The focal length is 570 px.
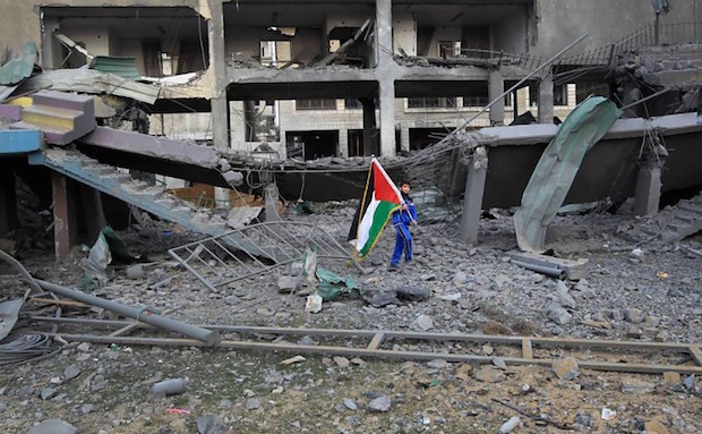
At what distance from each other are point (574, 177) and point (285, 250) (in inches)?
220

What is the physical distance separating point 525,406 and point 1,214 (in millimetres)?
11740

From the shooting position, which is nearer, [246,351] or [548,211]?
[246,351]

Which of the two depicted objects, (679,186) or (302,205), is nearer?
(679,186)

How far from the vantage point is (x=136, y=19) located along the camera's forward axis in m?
21.8

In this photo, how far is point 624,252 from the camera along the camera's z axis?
10477 millimetres

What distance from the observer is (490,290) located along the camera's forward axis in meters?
7.95

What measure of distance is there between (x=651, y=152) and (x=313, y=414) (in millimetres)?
9801

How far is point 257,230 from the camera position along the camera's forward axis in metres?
10.7

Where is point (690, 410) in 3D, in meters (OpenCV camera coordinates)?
(2.53, 1.44, 4.23)

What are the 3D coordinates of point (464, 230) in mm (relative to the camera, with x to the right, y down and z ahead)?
(2230, 266, 11117)

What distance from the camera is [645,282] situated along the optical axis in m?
8.38

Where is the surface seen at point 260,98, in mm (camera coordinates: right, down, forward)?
(-3803, -5022, 23969)

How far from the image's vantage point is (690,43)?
721 inches

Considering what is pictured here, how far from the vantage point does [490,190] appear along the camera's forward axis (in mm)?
11539

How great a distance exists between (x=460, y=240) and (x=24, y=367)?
7.96m

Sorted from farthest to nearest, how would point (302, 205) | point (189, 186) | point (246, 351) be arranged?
point (189, 186), point (302, 205), point (246, 351)

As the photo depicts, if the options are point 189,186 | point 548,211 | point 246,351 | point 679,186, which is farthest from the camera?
point 189,186

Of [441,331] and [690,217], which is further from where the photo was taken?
[690,217]

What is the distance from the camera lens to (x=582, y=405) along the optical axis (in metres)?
4.35

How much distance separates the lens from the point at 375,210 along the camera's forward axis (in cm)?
943

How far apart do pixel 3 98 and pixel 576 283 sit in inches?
422

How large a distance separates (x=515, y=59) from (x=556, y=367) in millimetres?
19710
